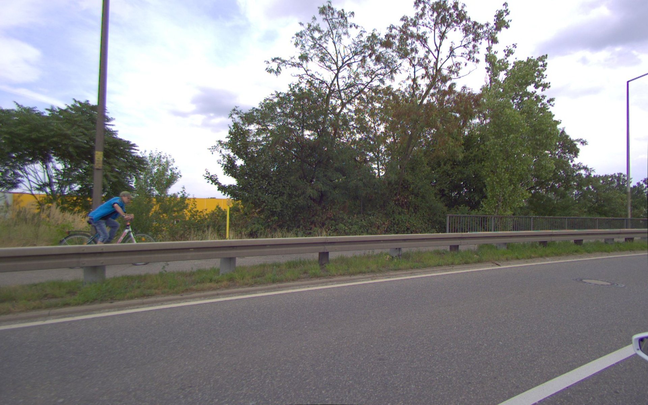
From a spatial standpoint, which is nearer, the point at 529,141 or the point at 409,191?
the point at 409,191

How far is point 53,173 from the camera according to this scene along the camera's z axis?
11664 millimetres

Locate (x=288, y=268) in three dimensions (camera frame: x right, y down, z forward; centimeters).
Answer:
(-79, 127, 698)

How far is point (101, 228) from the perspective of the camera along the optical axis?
721cm

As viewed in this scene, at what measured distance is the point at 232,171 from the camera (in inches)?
444

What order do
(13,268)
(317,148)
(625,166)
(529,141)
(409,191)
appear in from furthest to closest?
(625,166), (529,141), (409,191), (317,148), (13,268)

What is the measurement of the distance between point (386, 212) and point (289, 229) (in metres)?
4.24

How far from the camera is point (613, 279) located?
23.1ft

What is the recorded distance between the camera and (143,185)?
2125 centimetres

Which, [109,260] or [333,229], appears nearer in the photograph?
[109,260]

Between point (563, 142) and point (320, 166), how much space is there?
17.3 m

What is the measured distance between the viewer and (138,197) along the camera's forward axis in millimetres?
18432

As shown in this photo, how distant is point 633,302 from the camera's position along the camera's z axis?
212 inches

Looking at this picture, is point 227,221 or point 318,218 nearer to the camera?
point 227,221

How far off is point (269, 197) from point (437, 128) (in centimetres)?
577

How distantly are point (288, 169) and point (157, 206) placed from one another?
49.2 feet

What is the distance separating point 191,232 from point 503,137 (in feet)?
42.7

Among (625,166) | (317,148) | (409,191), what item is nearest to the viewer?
(317,148)

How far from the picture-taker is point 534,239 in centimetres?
1021

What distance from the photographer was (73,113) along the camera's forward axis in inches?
507

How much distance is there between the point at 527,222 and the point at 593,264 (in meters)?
6.63

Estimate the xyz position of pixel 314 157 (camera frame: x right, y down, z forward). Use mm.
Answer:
(-451, -1734, 12672)

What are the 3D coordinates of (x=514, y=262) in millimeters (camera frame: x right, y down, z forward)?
(4911, 1451, 8672)
